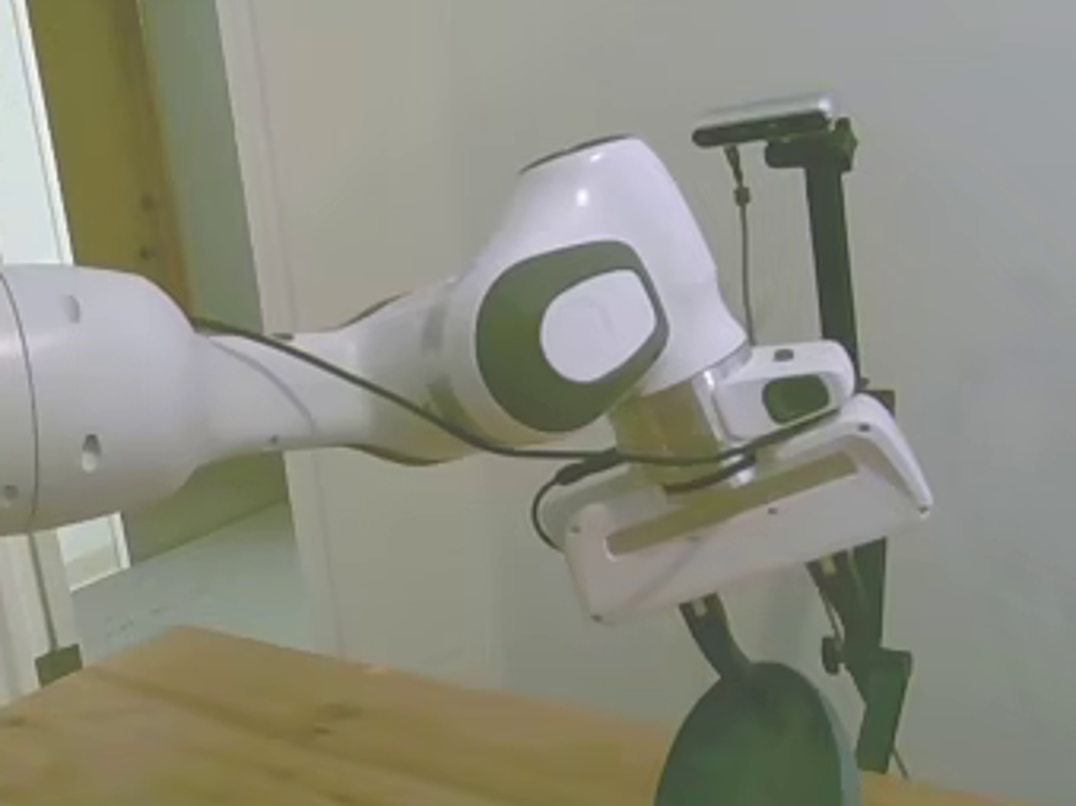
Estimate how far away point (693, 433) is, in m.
0.642
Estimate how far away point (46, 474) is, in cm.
46.9
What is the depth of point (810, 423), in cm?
63.9
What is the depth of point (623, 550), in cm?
70.3
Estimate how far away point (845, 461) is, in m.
0.651
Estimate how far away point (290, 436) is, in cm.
64.8
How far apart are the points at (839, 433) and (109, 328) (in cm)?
38.0
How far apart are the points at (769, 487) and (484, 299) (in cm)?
20.3
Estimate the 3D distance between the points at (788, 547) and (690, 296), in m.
0.149
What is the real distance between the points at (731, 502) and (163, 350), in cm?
34.2
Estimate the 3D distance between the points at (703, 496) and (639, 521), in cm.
3.8
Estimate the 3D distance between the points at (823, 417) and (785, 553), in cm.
8.1
